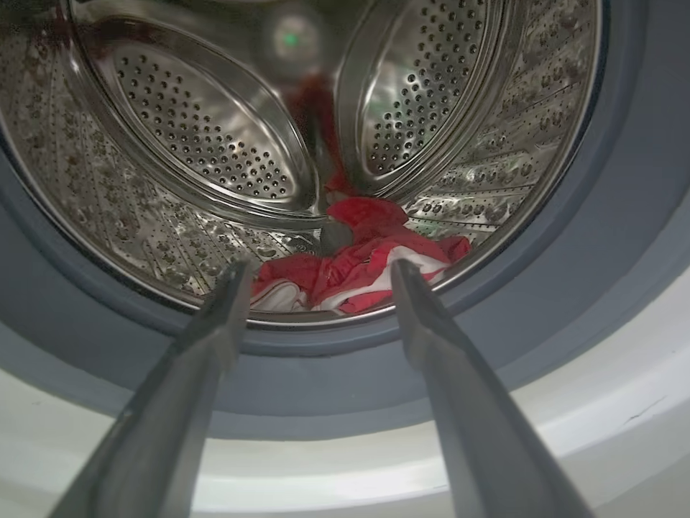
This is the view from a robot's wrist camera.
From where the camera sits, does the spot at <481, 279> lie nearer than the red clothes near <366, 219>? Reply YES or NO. YES
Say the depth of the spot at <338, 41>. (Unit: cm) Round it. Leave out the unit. 41
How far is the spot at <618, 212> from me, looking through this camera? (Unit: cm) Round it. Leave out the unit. 16
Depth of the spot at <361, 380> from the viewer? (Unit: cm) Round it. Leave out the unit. 24
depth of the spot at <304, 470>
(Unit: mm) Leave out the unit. 267
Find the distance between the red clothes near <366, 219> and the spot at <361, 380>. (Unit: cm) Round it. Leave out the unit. 30
